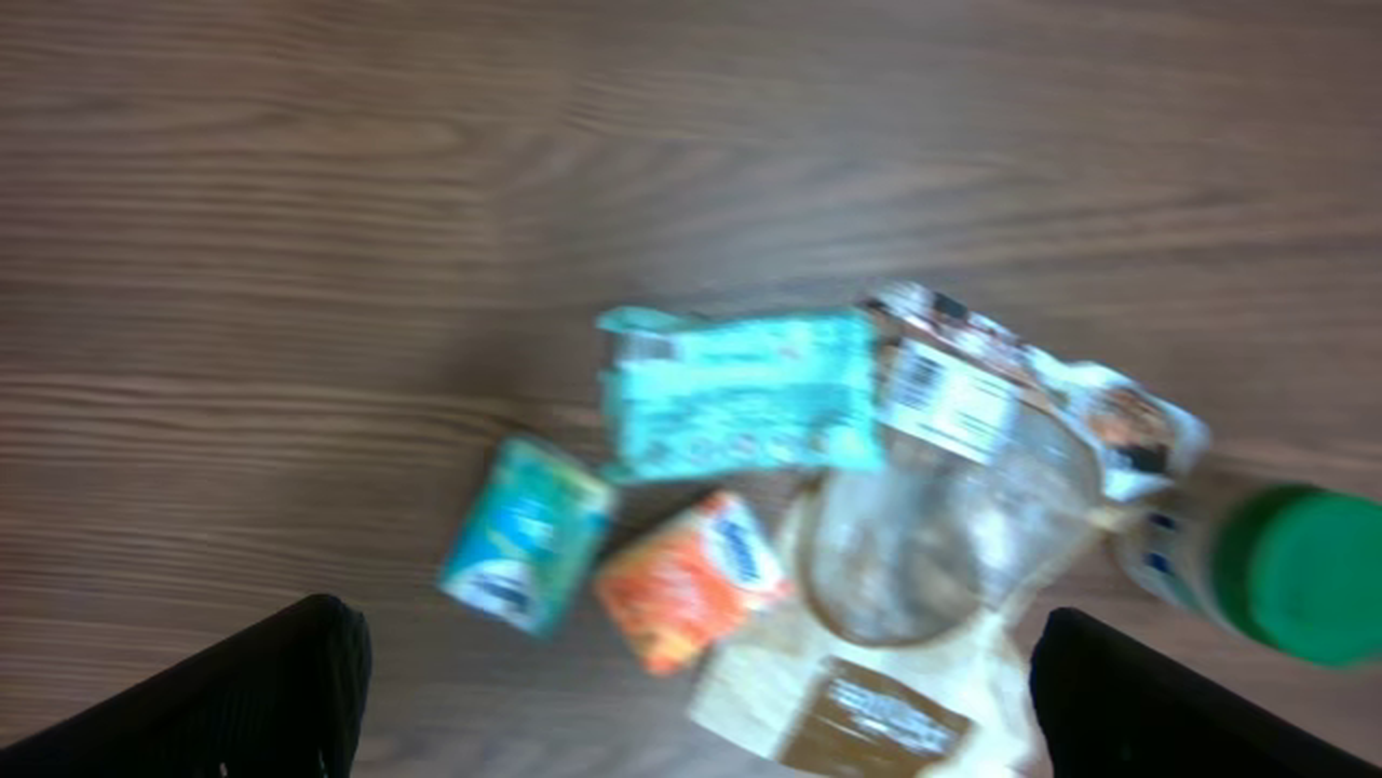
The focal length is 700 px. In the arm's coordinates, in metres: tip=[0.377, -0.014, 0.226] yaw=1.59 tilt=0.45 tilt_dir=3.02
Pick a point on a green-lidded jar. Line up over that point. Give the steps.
Green-lidded jar: at (1259, 554)
Going straight down, the gripper lands at: (657, 462)
Gap right in the picture ~ 0.224 m
Gap up in the picture ~ -0.027 m
Picture right, in the arm's axes = (cos(yaw), sin(yaw)) = (cos(1.59), sin(1.59)) = (-0.019, 1.000)
Picture up, in the arm's axes = (-sin(yaw), cos(yaw)) = (-1.000, -0.019)
Move = gap right * picture right + gap up * picture up = 0.224 * (-0.019, 1.000) + (-0.027) * (-1.000, -0.019) = (0.023, 0.225) m
New position = tip + move = (0.377, -0.014) + (0.023, 0.225) = (0.400, 0.211) m
Distance to move = sqrt(0.023**2 + 0.225**2) = 0.226 m
Lined up before moving (within 0.02 m)? 0.226 >= 0.02, so no
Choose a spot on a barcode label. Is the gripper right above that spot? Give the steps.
Barcode label: at (953, 403)
Going straight down, the gripper lands at: (657, 462)
Gap right in the picture ~ 0.126 m
Gap up in the picture ~ 0.027 m
Picture right, in the arm's axes = (cos(yaw), sin(yaw)) = (cos(1.59), sin(1.59)) = (-0.019, 1.000)
Picture up, in the arm's axes = (-sin(yaw), cos(yaw)) = (-1.000, -0.019)
Move = gap right * picture right + gap up * picture up = 0.126 * (-0.019, 1.000) + 0.027 * (-1.000, -0.019) = (-0.029, 0.125) m
New position = tip + move = (0.377, -0.014) + (-0.029, 0.125) = (0.348, 0.111) m
Distance to move = sqrt((-0.029)**2 + 0.125**2) = 0.128 m
Lined up (within 0.02 m)? 0.128 >= 0.02, so no
